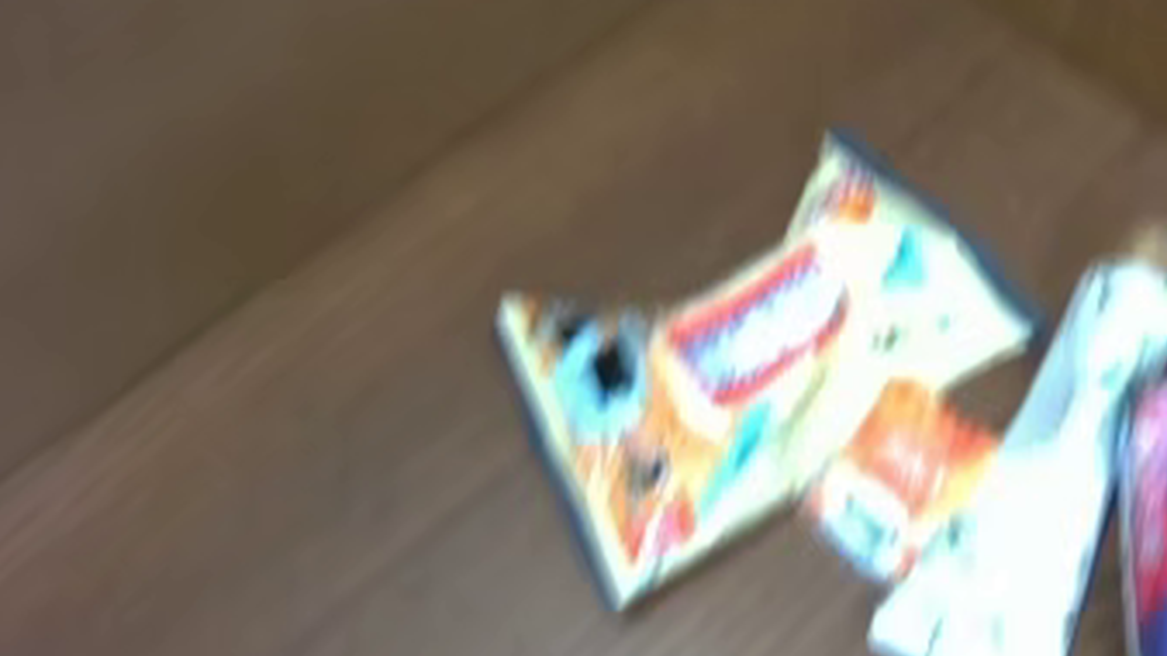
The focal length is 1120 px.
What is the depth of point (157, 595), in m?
0.51
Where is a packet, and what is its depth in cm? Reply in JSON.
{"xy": [695, 398], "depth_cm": 47.1}
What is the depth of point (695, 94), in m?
0.61
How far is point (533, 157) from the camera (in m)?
0.60
